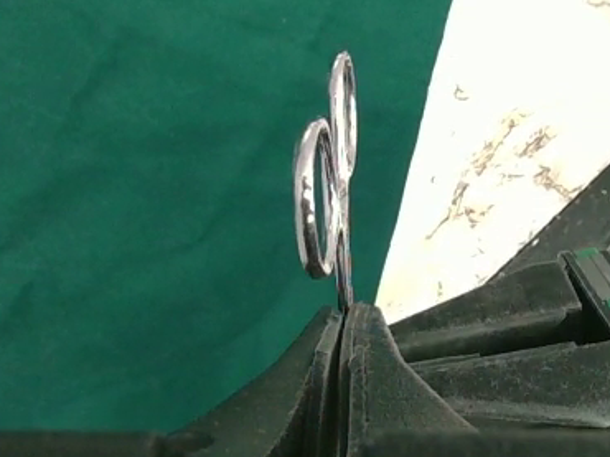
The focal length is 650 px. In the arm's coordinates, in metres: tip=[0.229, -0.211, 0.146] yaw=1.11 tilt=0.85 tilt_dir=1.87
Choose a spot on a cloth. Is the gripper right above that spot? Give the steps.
Cloth: at (91, 198)
Spot straight below the gripper: (139, 203)
Offset right in the picture ≈ -0.016 m
Offset up in the picture ≈ 0.005 m
Picture right, in the arm's axes = (cos(yaw), sin(yaw)) = (cos(1.11), sin(1.11)) = (0.445, 0.896)
Picture up, in the arm's axes = (-sin(yaw), cos(yaw)) = (-0.896, 0.445)
Move = offset right × picture right + offset up × picture up = -0.016 × (0.445, 0.896) + 0.005 × (-0.896, 0.445) = (-0.012, -0.012) m
Target = tip + move = (0.229, -0.211) + (-0.012, -0.012) = (0.217, -0.223) m
Distance to move = √((-0.012)² + (-0.012)²) = 0.017 m
Lined up (within 0.02 m)? 0.017 < 0.02, so yes
